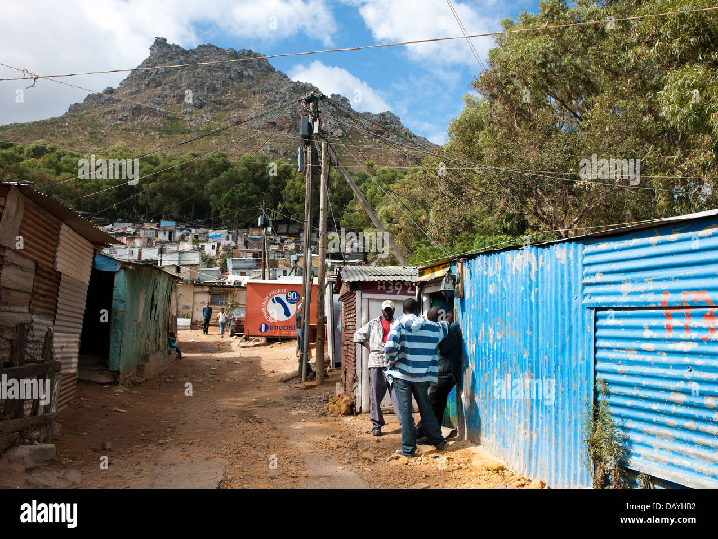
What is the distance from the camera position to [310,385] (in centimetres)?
1253

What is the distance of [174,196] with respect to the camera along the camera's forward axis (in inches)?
2607

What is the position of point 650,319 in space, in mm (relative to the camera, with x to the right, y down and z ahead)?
(2185, 378, 3670)

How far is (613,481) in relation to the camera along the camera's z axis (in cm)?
391

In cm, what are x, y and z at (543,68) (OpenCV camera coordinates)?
(669, -730, 1776)

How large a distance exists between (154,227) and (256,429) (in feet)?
186

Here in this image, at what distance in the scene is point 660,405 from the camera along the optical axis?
3551mm

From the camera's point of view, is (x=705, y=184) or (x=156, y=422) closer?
(x=156, y=422)

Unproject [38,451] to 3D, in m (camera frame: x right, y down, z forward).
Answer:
(-3.53, 2.00, 5.37)

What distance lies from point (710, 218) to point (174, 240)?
62.8 meters

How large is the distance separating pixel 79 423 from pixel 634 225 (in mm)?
8242

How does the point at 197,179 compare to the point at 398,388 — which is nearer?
the point at 398,388

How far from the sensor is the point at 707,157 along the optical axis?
11366mm

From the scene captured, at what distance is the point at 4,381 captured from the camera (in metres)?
5.14

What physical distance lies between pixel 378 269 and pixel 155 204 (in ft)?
196

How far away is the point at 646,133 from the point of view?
14038 mm

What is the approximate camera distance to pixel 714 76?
1082 centimetres

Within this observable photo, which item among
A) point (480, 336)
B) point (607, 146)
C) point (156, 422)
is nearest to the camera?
point (480, 336)

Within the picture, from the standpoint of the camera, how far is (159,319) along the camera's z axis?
15.2 m

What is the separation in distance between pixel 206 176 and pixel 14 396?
2518 inches

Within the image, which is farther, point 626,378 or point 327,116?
point 327,116

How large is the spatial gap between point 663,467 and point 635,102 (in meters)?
13.6

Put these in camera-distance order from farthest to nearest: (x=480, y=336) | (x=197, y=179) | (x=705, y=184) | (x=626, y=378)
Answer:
1. (x=197, y=179)
2. (x=705, y=184)
3. (x=480, y=336)
4. (x=626, y=378)
